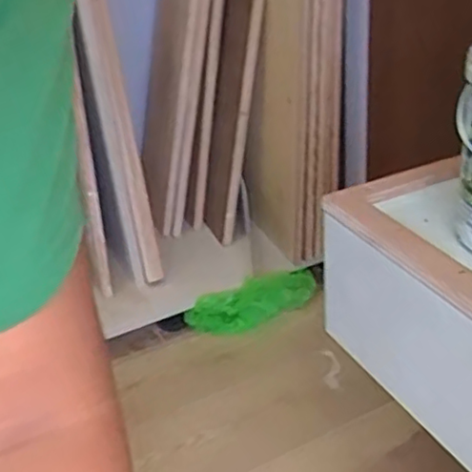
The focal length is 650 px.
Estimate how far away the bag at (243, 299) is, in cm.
150.2
